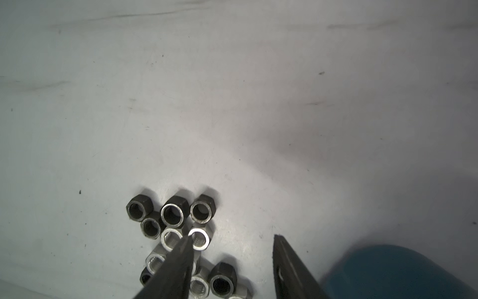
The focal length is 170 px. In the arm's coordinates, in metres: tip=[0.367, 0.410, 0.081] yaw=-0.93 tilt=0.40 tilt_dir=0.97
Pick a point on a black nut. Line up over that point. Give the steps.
Black nut: pixel (140, 204)
Where the gripper would land: (244, 203)
Offset right in the picture ≈ -0.097 m
Offset up in the picture ≈ -0.003 m
Picture right, in the arm's axes = (cos(yaw), sin(yaw)) = (cos(-0.93), sin(-0.93)) = (0.598, -0.802)
Picture up, in the arm's axes = (-sin(yaw), cos(yaw)) = (0.802, 0.598)
Move = offset right × picture right + offset up × picture up = -0.097 × (0.598, -0.802) + (-0.003) × (0.802, 0.598) = (-0.060, 0.076) m
Target = tip + move = (0.367, 0.410) + (-0.060, 0.076) = (0.307, 0.486) m
Length of the move = √((-0.060)² + 0.076²) = 0.097 m
Lined up already (within 0.02 m)? 0.097 ≥ 0.02, so no
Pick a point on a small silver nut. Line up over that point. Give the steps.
Small silver nut: pixel (201, 232)
Where the gripper would land: (244, 203)
Offset right in the picture ≈ -0.039 m
Offset up in the picture ≈ -0.025 m
Picture right, in the arm's axes = (cos(yaw), sin(yaw)) = (cos(-0.93), sin(-0.93)) = (0.598, -0.802)
Picture up, in the arm's axes = (-sin(yaw), cos(yaw)) = (0.802, 0.598)
Move = offset right × picture right + offset up × picture up = -0.039 × (0.598, -0.802) + (-0.025) × (0.802, 0.598) = (-0.043, 0.016) m
Target = tip + move = (0.367, 0.410) + (-0.043, 0.016) = (0.324, 0.426) m
Length of the move = √((-0.043)² + 0.016²) = 0.046 m
Lined up already (within 0.02 m)? 0.046 ≥ 0.02, so no
